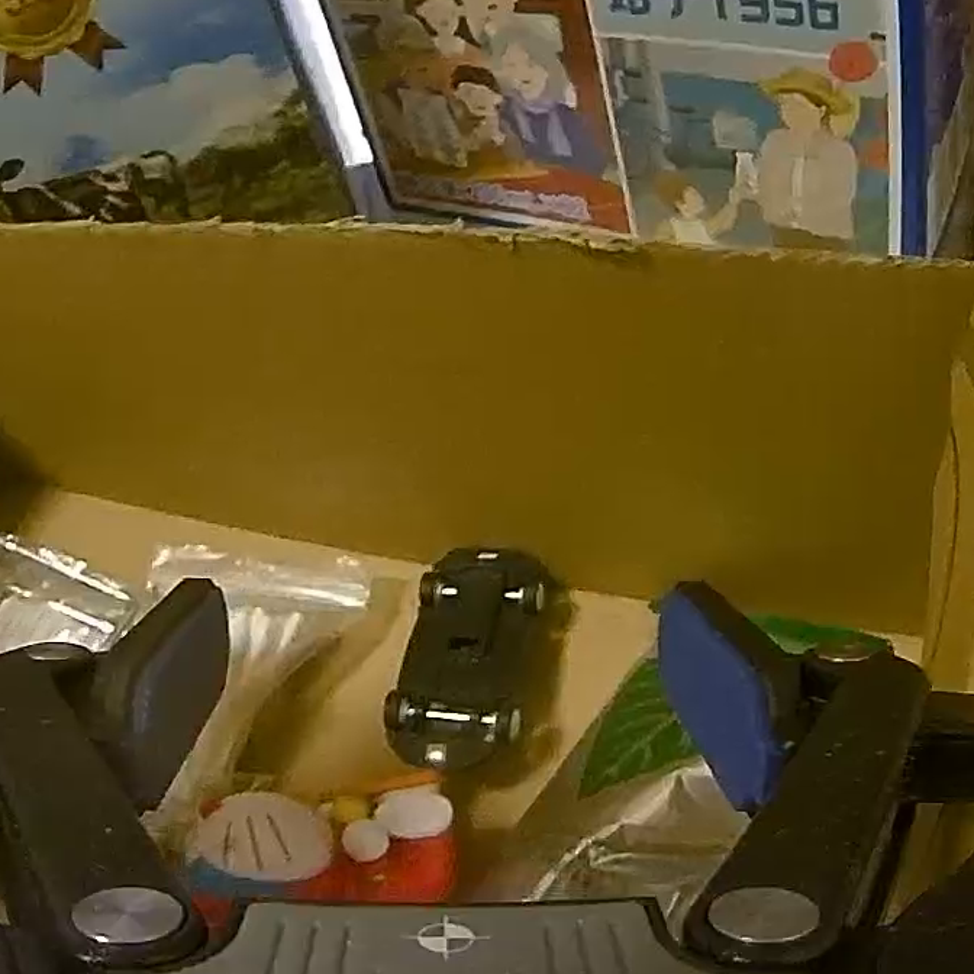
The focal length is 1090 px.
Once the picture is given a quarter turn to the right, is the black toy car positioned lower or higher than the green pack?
Higher.
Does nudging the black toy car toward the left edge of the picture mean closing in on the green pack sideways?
No.
